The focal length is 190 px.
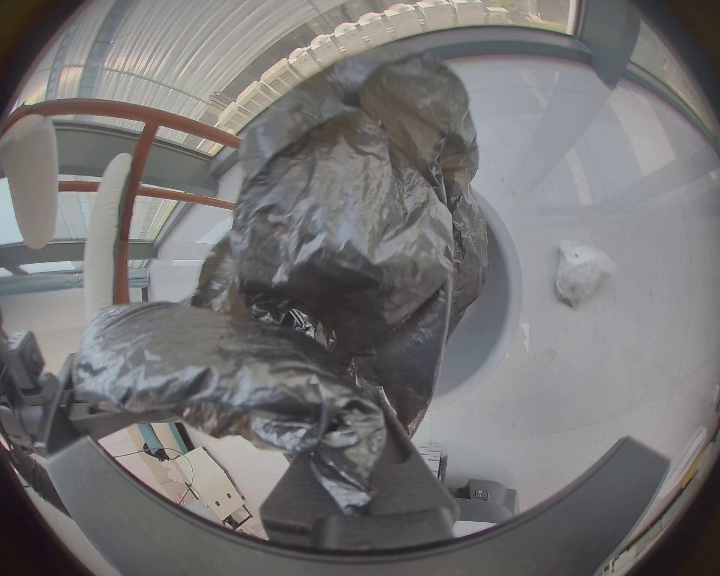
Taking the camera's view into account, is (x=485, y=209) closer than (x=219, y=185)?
Yes

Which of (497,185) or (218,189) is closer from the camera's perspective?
(497,185)

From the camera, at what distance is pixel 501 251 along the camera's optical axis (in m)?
0.303

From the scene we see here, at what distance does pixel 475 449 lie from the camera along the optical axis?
32.8 centimetres

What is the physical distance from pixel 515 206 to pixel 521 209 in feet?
0.044

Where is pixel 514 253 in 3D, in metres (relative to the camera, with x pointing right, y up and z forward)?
(0.285, 0.065, 0.295)

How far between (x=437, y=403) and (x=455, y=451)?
0.490 ft

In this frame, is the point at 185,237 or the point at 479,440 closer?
the point at 479,440

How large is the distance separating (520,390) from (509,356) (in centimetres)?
8.4

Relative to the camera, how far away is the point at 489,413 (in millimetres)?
319

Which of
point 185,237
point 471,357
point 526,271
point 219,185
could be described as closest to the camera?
point 526,271

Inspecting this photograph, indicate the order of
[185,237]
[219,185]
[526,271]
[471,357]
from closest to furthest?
[526,271] → [471,357] → [219,185] → [185,237]

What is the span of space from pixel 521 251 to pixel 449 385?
296 mm

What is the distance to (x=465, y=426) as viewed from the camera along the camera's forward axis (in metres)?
0.340

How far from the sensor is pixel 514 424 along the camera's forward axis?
0.293 meters

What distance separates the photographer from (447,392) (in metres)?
0.357

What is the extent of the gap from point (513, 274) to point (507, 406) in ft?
0.885

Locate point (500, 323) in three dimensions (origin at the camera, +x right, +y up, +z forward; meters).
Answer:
(0.266, -0.064, 0.313)

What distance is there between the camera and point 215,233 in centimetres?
71.3

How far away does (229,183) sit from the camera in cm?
66.2

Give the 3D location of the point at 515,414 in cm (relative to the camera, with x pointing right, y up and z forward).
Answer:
(32.9, -26.3, 29.3)

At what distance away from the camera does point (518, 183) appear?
0.276 metres

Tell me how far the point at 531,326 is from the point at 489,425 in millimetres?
232
